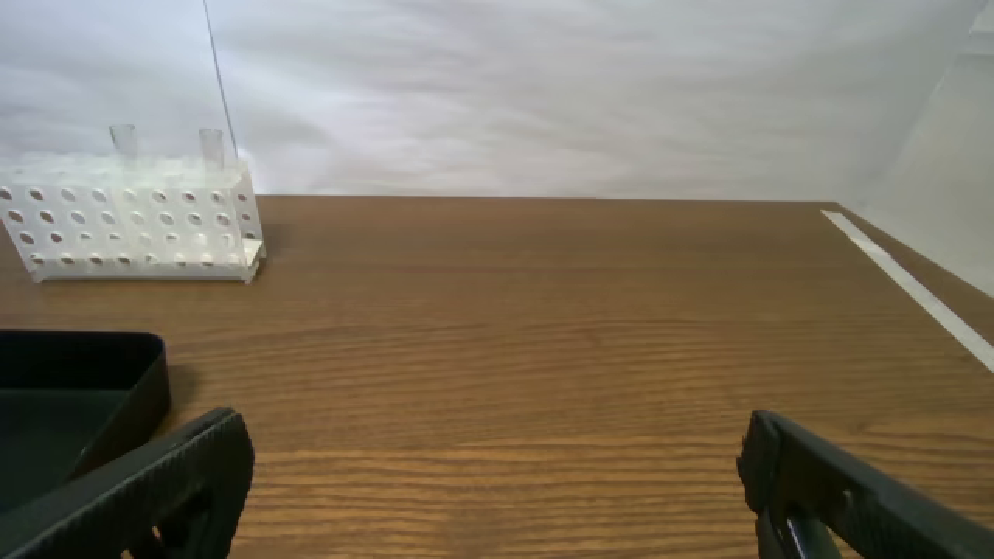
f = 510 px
[request] For a person standing where the camera is and facing the same way, which hand, left or right, is farther from the tray at pixel (84, 381)?
[reply] right
[request] To push the tray at pixel (84, 381) off the nearer of the photo's left and right edges, which side of it do I poke, left or right?
[reply] right
